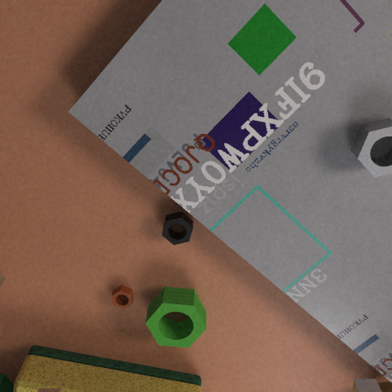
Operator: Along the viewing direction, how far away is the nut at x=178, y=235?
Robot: 221 mm
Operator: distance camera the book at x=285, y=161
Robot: 196 mm
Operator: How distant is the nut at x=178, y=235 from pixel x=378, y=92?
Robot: 105 mm
